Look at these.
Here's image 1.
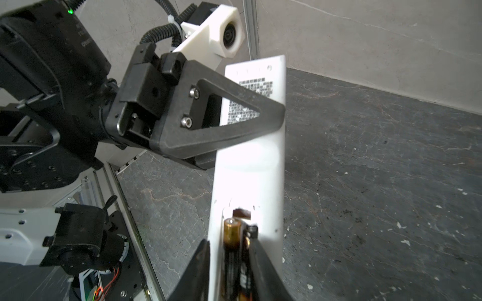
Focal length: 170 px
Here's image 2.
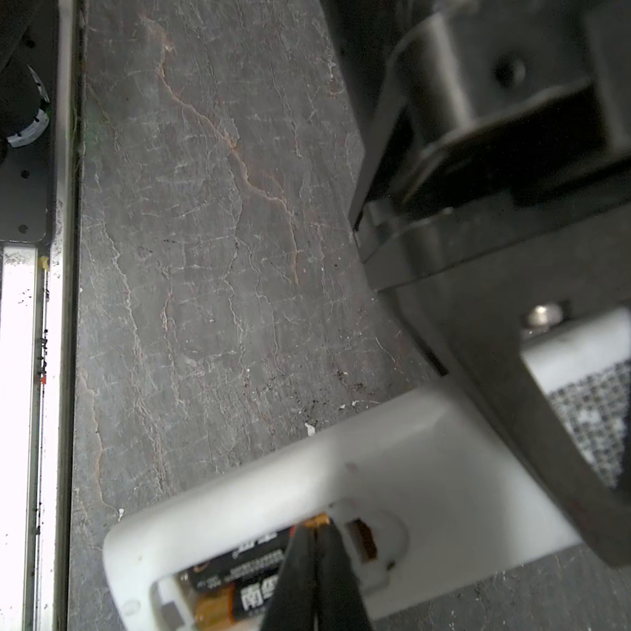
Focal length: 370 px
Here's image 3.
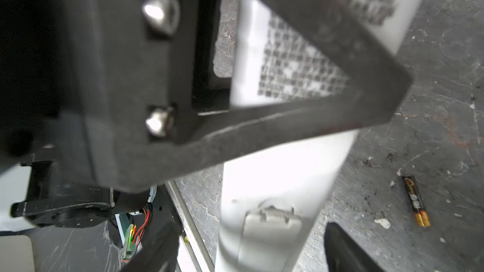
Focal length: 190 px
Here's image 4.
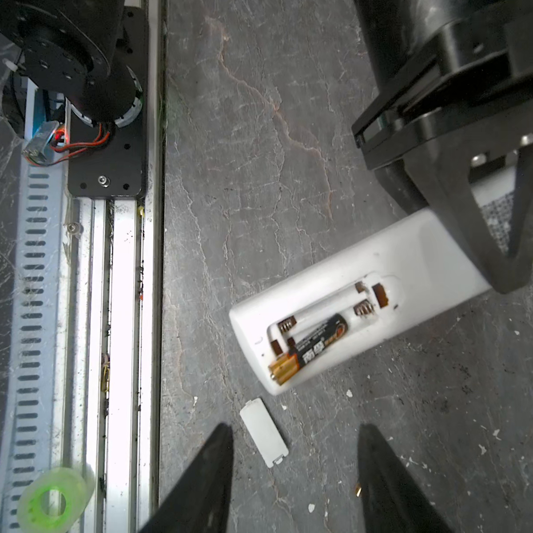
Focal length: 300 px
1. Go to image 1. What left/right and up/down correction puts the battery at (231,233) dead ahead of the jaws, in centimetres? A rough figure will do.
Right: 0 centimetres / up: 1 centimetre
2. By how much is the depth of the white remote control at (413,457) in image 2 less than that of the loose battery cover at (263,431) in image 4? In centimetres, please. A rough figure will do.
21 centimetres
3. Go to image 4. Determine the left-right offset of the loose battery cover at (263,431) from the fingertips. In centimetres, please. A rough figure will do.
Left: 3 centimetres
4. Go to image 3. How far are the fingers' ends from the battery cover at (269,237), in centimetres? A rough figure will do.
About 1 centimetre
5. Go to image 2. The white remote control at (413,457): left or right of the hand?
Right
